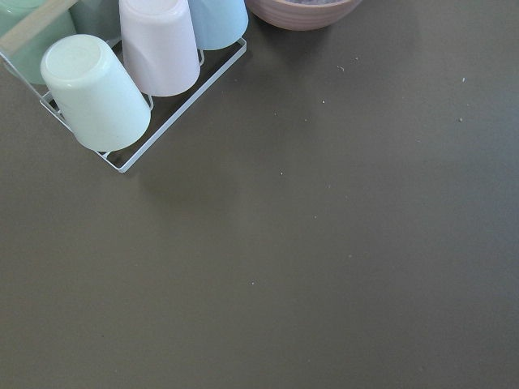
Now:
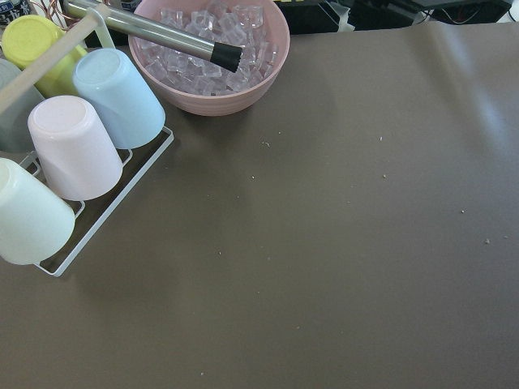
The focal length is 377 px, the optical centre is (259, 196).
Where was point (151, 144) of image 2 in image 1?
[224, 52]
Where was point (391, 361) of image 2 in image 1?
[437, 301]
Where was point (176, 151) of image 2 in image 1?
[247, 64]
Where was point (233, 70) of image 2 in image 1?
out of view
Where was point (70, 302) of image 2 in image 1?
[132, 199]
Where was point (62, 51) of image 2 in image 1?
out of view
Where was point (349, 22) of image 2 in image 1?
out of view
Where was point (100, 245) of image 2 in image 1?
[165, 149]
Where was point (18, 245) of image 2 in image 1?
[98, 129]
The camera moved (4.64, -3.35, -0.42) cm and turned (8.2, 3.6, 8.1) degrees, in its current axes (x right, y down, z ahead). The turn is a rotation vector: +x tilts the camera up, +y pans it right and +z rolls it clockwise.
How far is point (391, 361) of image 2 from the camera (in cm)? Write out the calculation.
Same point in image 1: (437, 301)
Lens distortion: small
With the camera's turn undone = (437, 301) rotated by (-8.2, -3.6, -8.1) degrees = (433, 332)
Parallax in x = 433 - 391 = 42 px
Pixels from centre = 433 - 259 = 174 px
Depth = (focal length * move right - pixels from centre * move ahead) / parallax = (377 * 4.64 - 174 * (-0.42)) / 42 = (1749.28 - (-73.08)) / 42 = 1822.36 / 42 = 43.4 cm
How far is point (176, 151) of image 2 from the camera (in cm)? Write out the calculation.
Same point in image 1: (247, 64)
Lens distortion: small
With the camera's turn undone = (247, 64) rotated by (-8.2, -3.6, -8.1) degrees = (210, 126)
Parallax in x = 210 - 176 = 34 px
Pixels from centre = 210 - 259 = -49 px
Depth = (focal length * move right - pixels from centre * move ahead) / parallax = (377 * 4.64 - (-49) * (-0.42)) / 34 = (1749.28 - 20.58) / 34 = 1728.7 / 34 = 50.8 cm
